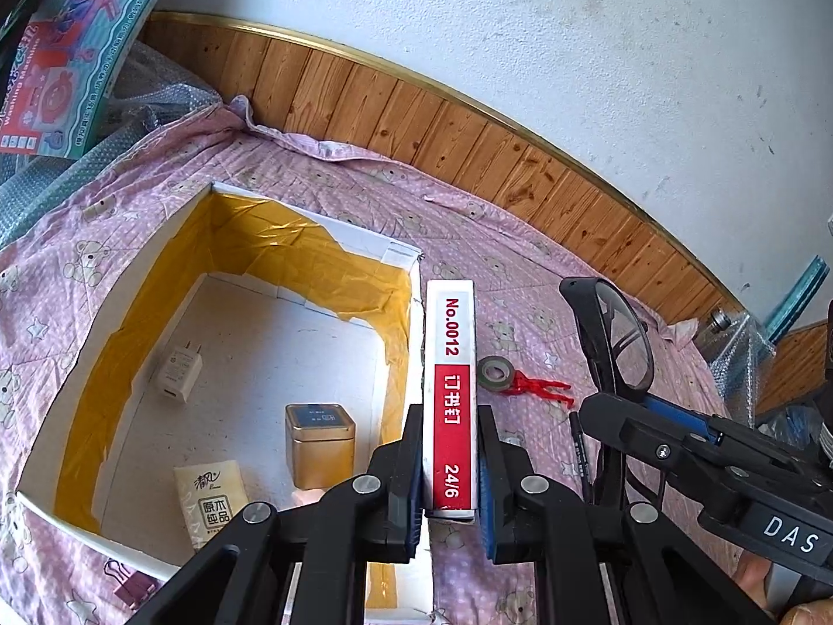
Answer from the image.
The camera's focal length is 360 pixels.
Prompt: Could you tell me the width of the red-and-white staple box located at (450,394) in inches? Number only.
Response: 0.6

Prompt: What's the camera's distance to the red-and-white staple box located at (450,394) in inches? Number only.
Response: 3.8

